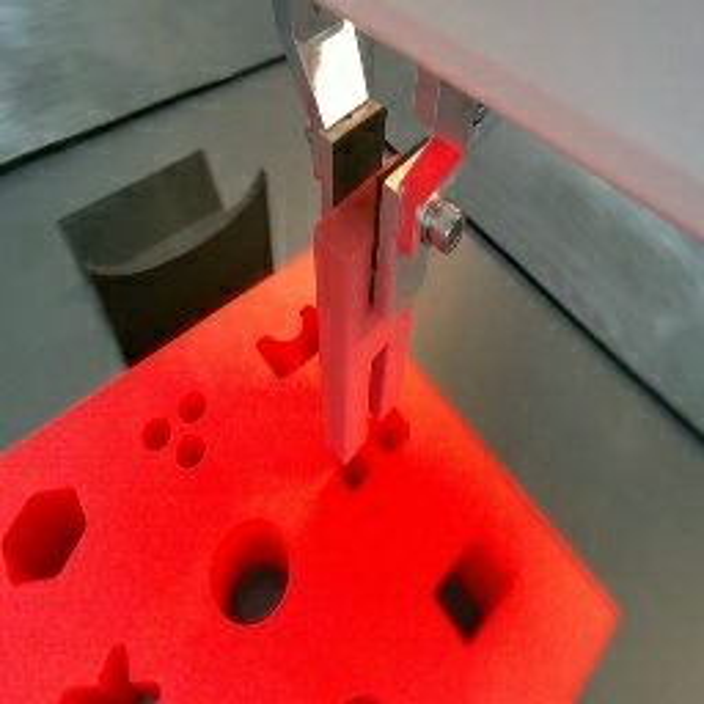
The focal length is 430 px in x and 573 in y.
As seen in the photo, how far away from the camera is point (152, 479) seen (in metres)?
0.207

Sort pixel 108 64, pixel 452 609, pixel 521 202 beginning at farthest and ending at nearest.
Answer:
pixel 108 64
pixel 521 202
pixel 452 609

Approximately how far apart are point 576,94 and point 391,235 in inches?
2.28

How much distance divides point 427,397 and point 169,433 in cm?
14.0

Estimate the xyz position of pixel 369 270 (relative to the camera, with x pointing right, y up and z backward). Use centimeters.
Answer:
(0.8, 1.9, -13.0)

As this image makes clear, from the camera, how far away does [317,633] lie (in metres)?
0.179

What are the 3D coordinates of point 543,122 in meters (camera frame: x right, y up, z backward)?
(0.031, 0.027, -0.066)

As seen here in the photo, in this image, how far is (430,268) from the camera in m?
0.357

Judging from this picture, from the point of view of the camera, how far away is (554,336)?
329mm

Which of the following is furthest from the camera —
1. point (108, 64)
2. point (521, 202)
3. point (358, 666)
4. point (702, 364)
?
point (108, 64)

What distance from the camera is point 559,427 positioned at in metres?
0.291

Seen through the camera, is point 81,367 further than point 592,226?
No

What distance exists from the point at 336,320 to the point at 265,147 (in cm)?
33.1

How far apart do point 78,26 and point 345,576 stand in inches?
17.40

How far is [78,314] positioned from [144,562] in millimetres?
188

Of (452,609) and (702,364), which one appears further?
(702,364)

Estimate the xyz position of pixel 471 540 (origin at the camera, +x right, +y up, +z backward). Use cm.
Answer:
(6.2, -6.7, -20.7)

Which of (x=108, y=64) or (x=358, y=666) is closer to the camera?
(x=358, y=666)

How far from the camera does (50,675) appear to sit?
167mm

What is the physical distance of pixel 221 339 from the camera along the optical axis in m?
0.249

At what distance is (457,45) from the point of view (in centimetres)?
7.0

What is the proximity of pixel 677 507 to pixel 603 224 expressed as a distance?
6.26 inches

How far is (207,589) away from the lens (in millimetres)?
185
